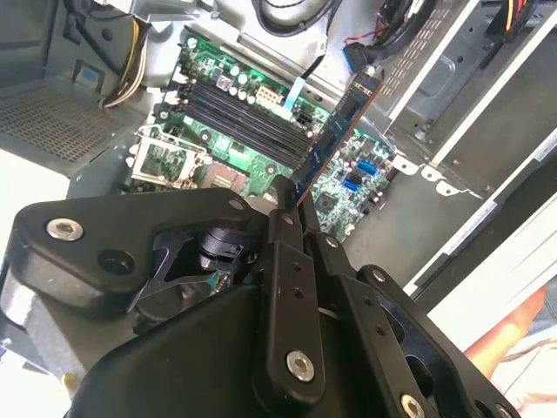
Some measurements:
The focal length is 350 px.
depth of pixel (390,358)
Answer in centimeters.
about 7.3 cm
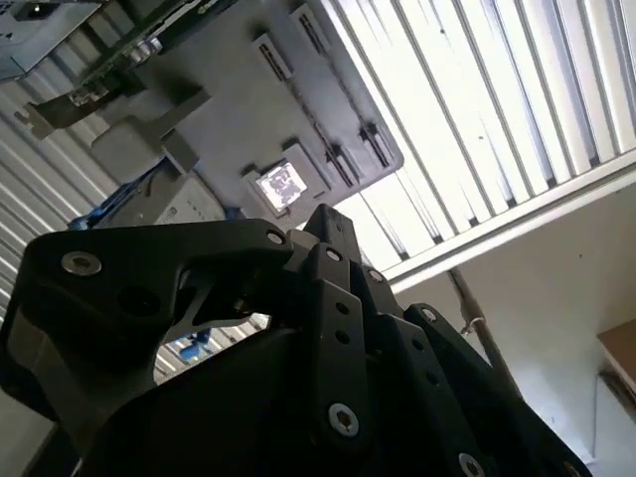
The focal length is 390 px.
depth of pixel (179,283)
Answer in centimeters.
about 8.5 cm
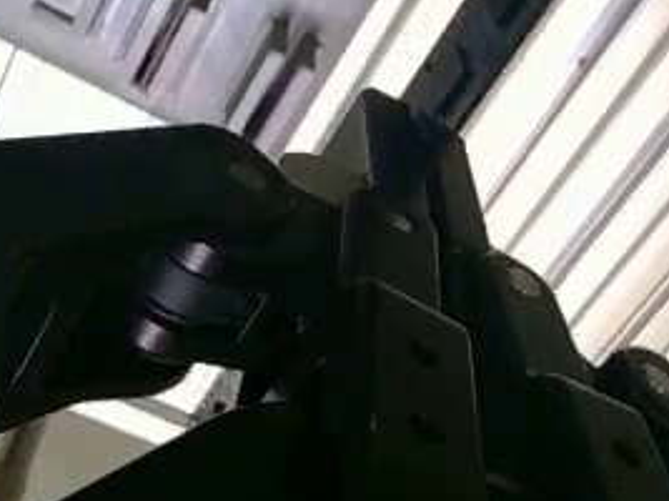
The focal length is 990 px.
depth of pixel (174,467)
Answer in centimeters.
about 7.9 cm
